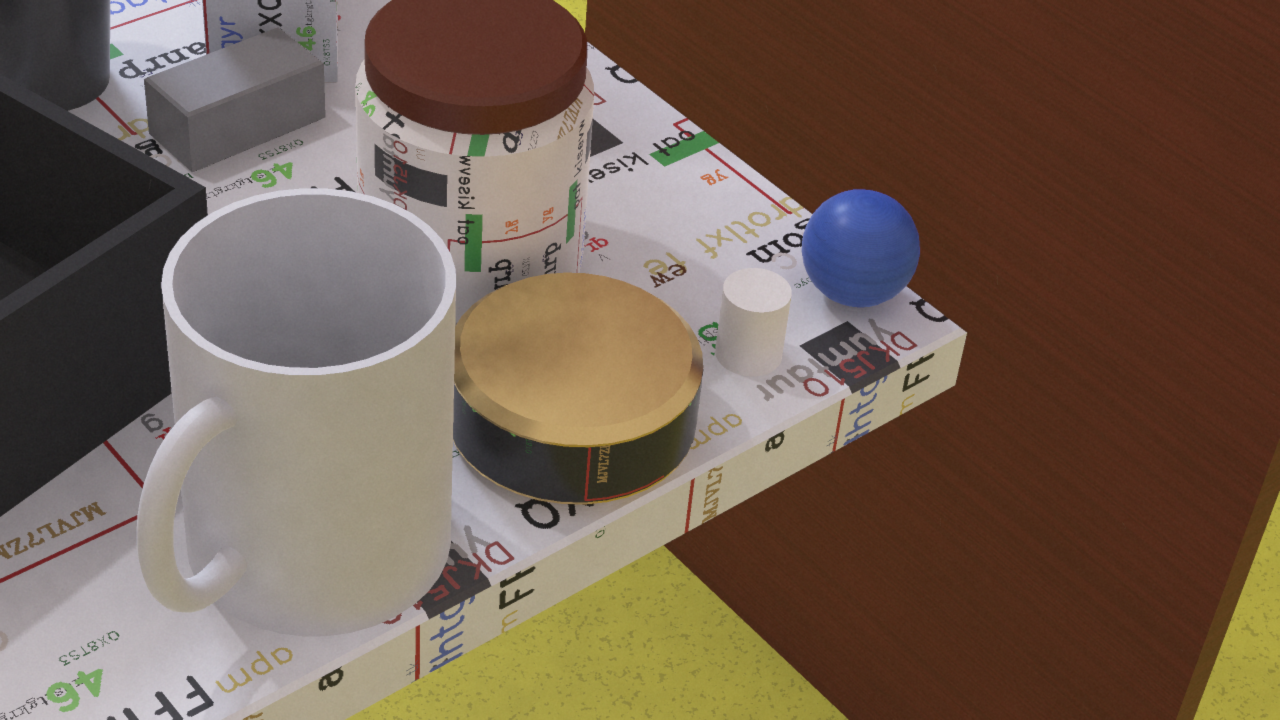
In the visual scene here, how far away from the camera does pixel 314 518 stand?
2.088 ft

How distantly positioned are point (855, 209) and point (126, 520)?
0.274 m

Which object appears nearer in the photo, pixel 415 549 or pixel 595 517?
pixel 415 549

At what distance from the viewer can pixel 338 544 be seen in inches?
25.41

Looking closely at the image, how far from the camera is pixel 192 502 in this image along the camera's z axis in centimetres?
65.8

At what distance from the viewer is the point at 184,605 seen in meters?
0.631

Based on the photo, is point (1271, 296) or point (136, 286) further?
point (1271, 296)

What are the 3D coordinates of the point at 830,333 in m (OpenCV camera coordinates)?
(0.069, -0.010, 0.794)

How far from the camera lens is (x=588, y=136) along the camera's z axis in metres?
0.759

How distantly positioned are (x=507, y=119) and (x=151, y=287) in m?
0.128

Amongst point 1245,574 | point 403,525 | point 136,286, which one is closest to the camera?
point 403,525

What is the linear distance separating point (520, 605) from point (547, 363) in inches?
3.12

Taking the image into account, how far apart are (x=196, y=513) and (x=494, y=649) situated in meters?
0.827

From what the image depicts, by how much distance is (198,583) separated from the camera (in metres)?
0.639

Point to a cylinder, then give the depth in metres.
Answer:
(753, 321), 0.757 metres

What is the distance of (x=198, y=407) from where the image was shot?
60.6cm

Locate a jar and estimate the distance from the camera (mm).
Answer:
(480, 132), 724 mm

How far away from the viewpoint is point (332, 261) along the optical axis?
0.676 m

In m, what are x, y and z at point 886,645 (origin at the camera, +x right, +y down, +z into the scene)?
(0.155, 0.179, 1.379)
